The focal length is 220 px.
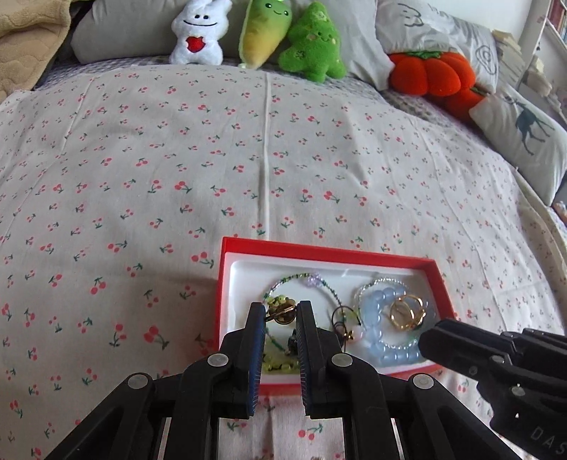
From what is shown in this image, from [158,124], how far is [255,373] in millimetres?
337

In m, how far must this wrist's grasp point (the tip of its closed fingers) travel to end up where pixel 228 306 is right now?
0.042

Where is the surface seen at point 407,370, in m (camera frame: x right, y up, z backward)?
(0.079, -0.085, -0.138)

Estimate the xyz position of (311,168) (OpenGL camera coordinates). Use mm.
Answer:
(34, 85, -312)

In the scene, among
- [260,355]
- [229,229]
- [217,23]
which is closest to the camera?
[260,355]

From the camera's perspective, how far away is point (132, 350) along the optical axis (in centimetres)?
14.8

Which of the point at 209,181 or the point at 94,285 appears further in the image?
the point at 209,181

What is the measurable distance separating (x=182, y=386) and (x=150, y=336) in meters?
0.119

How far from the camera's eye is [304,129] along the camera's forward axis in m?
0.350

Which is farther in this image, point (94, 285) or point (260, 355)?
point (94, 285)

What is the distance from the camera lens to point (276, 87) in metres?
0.372

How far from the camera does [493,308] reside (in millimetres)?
246

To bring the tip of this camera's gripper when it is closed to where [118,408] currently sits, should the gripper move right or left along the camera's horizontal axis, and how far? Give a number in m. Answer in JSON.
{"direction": "left", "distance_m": 0.046}

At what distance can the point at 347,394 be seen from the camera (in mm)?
65

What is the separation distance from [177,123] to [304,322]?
31.6 centimetres

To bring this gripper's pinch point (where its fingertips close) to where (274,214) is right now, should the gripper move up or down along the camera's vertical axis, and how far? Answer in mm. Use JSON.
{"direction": "up", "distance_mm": 58}

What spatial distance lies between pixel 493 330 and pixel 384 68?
0.746 m

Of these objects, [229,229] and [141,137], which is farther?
[141,137]

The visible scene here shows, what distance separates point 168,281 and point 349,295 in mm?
139

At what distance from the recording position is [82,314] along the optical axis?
15.0 cm

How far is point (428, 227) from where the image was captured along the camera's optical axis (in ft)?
0.981

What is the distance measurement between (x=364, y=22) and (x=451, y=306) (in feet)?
2.521

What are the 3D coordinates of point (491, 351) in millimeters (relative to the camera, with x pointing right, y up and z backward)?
(103, -56, -89)

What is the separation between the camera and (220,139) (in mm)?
313

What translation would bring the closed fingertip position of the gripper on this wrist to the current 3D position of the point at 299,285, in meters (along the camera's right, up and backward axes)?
(0.011, 0.002, -0.050)

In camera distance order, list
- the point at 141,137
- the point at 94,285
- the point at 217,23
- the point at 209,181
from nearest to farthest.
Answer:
the point at 94,285 < the point at 209,181 < the point at 141,137 < the point at 217,23

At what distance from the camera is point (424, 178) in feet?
1.253
